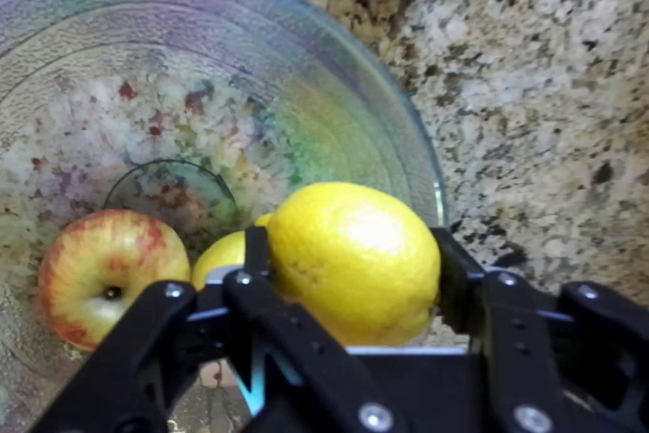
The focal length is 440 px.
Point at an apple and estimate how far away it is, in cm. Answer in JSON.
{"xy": [118, 251], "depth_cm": 22.8}
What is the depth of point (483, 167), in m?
0.322
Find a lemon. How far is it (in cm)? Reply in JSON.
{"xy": [353, 247], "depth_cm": 13.8}
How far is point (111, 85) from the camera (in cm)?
26.1
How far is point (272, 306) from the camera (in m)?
0.105
